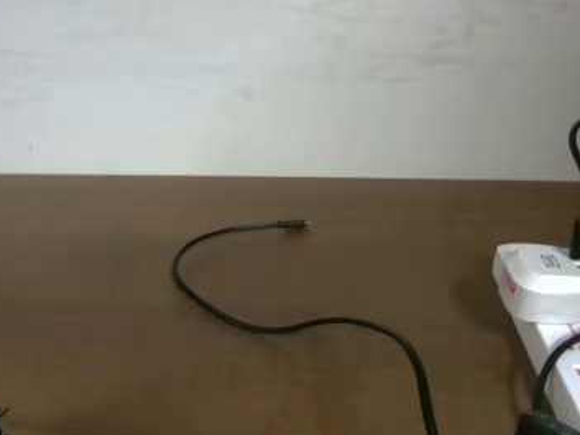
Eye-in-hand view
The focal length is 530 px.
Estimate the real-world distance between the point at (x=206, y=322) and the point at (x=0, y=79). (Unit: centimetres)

41.5 cm

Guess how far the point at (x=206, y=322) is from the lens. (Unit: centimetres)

39.1 cm

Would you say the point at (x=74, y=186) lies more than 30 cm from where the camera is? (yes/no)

yes

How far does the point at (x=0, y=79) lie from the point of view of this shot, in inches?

23.5 in

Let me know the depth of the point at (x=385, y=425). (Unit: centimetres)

30.8 cm

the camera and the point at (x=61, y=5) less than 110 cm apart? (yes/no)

yes

